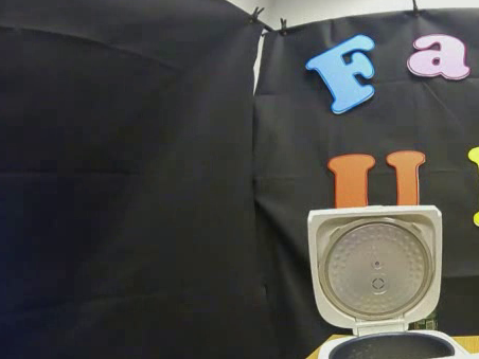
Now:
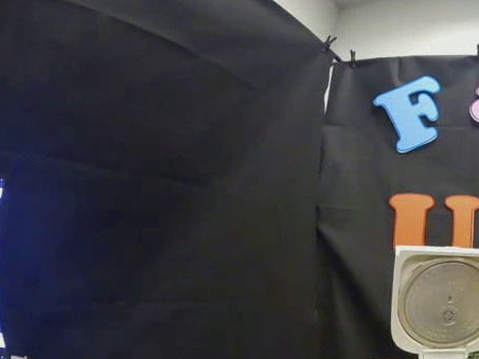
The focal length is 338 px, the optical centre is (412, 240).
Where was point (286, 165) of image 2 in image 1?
[217, 142]
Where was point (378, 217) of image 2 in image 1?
[318, 183]
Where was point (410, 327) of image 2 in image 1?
[337, 299]
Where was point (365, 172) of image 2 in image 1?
[301, 138]
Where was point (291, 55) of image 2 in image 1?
[214, 31]
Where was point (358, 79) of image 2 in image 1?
[290, 46]
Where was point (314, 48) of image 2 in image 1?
[239, 21]
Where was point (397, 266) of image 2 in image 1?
[312, 232]
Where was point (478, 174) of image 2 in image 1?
[420, 127]
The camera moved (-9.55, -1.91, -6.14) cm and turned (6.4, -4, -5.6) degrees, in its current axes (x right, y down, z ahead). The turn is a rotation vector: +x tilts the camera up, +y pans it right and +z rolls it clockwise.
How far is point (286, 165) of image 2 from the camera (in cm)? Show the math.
In image 1: (217, 142)
Lens distortion: too large to triangulate
Estimated depth ≈ 96.8 cm
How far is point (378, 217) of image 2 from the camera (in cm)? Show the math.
In image 1: (318, 183)
Lens distortion: too large to triangulate
Estimated depth ≈ 111.7 cm
